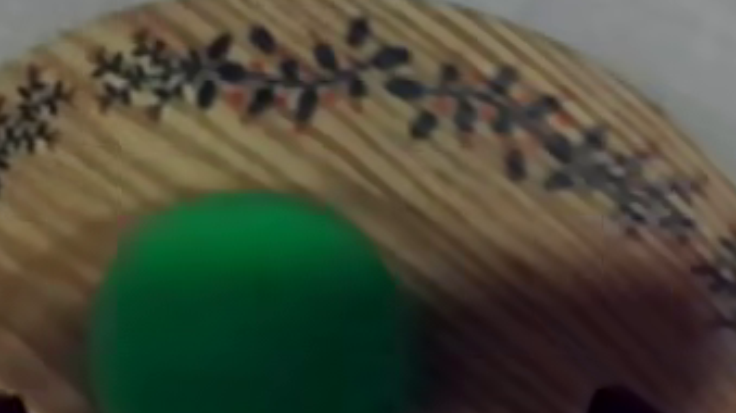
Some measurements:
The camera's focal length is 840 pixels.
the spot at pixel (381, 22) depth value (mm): 209
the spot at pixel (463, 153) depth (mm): 205
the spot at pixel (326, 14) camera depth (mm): 211
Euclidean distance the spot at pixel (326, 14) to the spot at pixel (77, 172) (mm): 79
